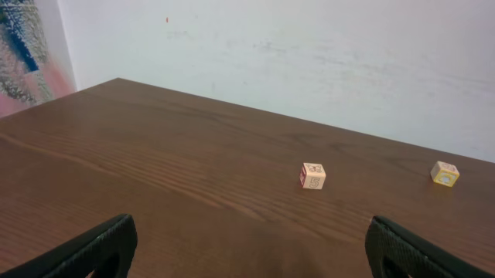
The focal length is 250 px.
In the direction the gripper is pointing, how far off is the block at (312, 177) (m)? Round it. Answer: 0.25 m
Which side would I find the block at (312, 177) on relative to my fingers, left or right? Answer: right
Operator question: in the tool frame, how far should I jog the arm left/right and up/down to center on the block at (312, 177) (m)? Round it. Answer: right: 0.09 m / down: 0.15 m
